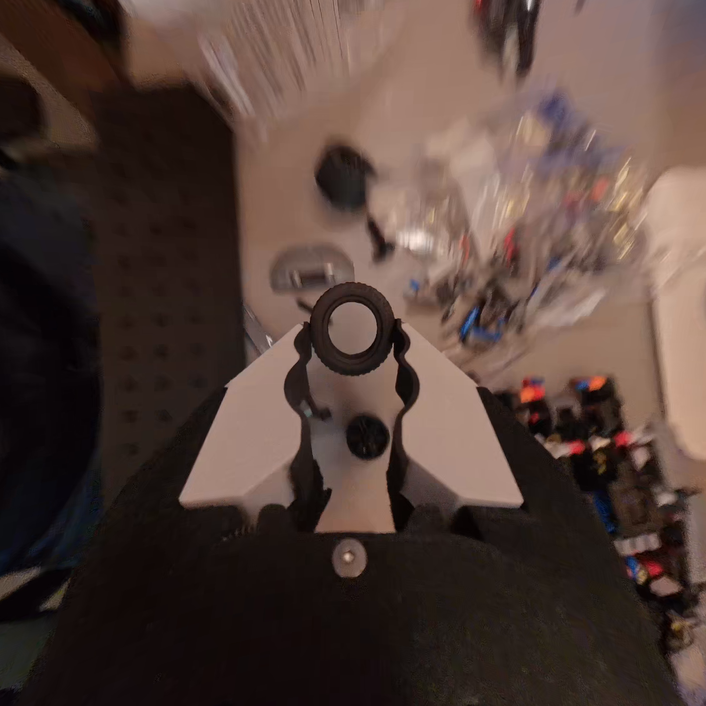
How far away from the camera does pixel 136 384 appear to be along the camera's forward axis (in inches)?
7.98

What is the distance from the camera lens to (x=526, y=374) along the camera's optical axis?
235 mm

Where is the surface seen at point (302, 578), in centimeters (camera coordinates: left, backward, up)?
(0.8, -4.7, -3.6)

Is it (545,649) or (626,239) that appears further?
(626,239)

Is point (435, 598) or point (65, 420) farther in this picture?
point (65, 420)

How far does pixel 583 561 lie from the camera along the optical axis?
53mm

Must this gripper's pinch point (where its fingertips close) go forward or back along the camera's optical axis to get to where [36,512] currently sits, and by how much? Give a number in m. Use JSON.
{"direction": "forward", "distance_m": 0.120}

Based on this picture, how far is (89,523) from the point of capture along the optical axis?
0.32 metres

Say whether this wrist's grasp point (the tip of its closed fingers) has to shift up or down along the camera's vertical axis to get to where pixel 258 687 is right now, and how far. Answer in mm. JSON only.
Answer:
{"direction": "down", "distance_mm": 57}

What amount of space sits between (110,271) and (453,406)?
0.24 metres

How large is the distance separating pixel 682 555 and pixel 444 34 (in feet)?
1.38

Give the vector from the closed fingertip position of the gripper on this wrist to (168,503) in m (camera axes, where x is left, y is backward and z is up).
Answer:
(0.038, 0.092, -0.046)

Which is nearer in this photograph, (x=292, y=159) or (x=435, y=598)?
(x=435, y=598)

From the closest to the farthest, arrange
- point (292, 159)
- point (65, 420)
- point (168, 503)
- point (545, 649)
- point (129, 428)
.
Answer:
point (545, 649) < point (168, 503) < point (129, 428) < point (292, 159) < point (65, 420)

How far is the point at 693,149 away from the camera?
251mm

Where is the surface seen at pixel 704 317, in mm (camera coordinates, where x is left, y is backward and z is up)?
(-284, -239, 29)

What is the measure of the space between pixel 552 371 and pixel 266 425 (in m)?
0.24

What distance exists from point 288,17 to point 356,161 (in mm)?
78

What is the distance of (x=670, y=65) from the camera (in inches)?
10.02

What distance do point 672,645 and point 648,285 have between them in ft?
0.81

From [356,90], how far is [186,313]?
225mm

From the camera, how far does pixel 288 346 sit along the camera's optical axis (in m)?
0.11

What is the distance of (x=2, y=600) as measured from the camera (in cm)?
35.2

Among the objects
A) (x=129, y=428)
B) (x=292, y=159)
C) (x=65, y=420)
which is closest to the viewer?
(x=129, y=428)

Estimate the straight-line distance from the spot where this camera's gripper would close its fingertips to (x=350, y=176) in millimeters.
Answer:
115

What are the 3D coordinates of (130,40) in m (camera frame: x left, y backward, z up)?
(0.178, -0.237, 0.250)

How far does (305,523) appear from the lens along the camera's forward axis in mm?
217
